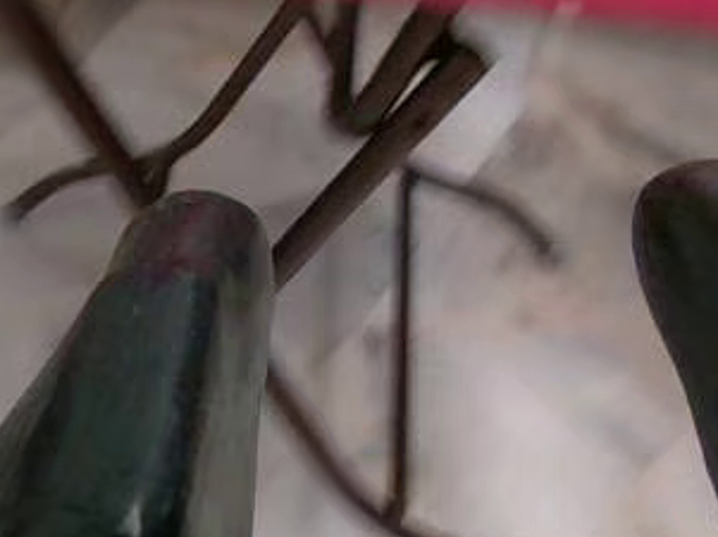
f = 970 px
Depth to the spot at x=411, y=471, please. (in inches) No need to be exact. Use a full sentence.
In this image, the depth of the spot at x=411, y=471 is roughly 36 inches.

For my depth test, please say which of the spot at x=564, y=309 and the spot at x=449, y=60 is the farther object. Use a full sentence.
Of the spot at x=564, y=309 and the spot at x=449, y=60, the more distant from the viewpoint is the spot at x=564, y=309.

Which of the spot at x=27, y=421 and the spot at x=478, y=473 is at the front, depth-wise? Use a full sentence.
Comparing the spot at x=27, y=421 with the spot at x=478, y=473, the nearer to the camera is the spot at x=27, y=421.

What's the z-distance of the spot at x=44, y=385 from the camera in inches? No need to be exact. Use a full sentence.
Seen from the camera, the spot at x=44, y=385 lies at a depth of 3 inches.

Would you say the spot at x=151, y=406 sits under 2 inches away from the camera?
no

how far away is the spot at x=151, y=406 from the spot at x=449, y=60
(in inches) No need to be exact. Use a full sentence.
The distance separating the spot at x=449, y=60 and the spot at x=151, y=406 is roughly 18 inches.

